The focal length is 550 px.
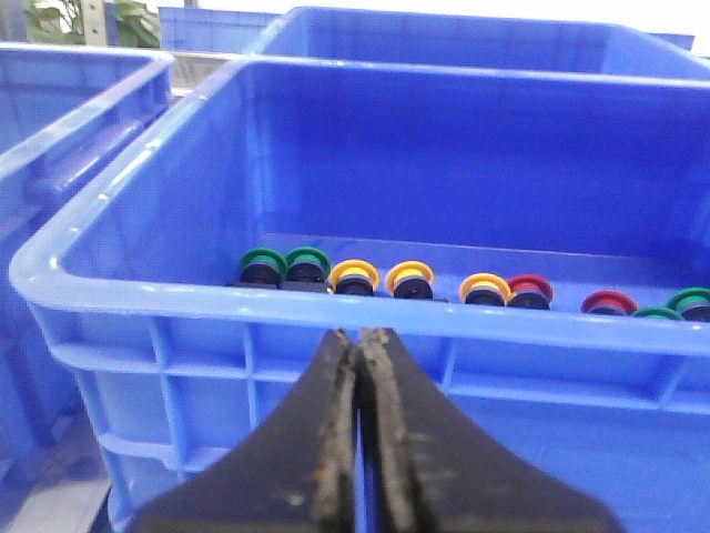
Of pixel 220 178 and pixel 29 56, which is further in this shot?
pixel 29 56

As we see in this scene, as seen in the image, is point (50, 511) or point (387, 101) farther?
point (387, 101)

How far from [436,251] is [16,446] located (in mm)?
338

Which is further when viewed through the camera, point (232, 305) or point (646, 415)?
point (646, 415)

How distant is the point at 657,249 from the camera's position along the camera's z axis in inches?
19.42

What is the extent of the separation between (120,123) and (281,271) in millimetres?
149

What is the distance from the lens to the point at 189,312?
167mm

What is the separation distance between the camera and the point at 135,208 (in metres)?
0.247

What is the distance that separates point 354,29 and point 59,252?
23.47 inches

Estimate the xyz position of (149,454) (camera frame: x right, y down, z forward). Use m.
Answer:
(-0.080, 0.081, 0.213)

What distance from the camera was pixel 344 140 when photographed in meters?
0.450

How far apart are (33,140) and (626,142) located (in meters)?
0.414

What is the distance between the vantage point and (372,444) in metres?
0.093

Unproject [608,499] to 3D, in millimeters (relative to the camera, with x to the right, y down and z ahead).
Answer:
(101, 101, 220)

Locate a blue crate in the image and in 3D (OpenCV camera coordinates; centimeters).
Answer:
(134,291), at (-7.0, 1.5, 17.4)

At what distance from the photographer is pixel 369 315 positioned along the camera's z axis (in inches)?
6.69

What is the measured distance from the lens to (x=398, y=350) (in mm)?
107

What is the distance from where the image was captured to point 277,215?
48.9 centimetres
